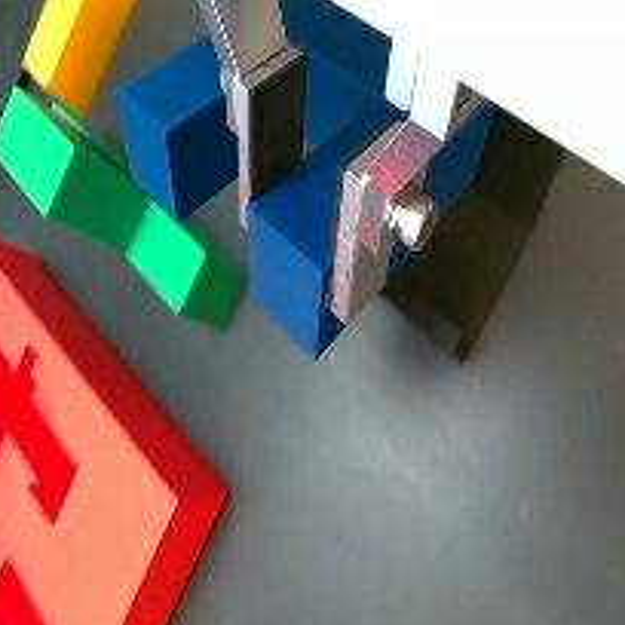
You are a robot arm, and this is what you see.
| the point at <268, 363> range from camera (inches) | 11 |
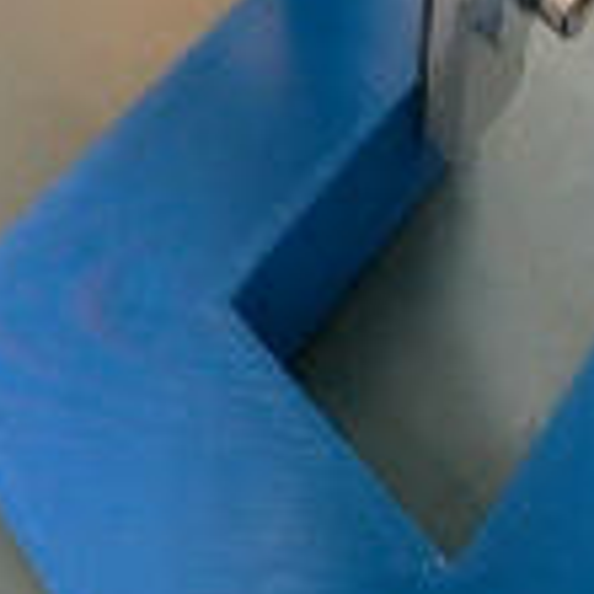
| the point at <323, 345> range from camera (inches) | 6 |
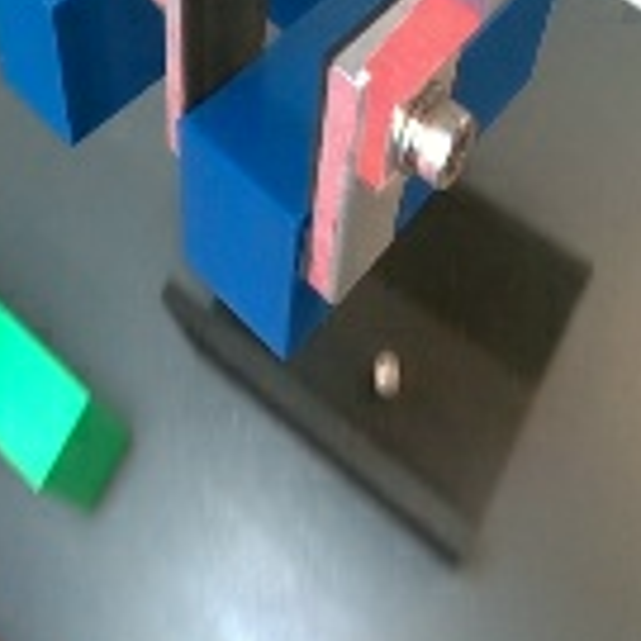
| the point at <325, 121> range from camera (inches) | 5 |
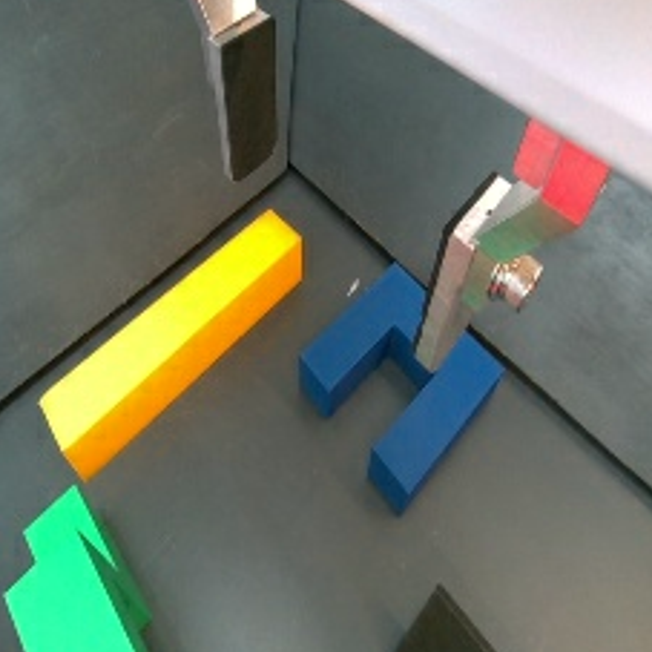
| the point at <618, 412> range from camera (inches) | 12 |
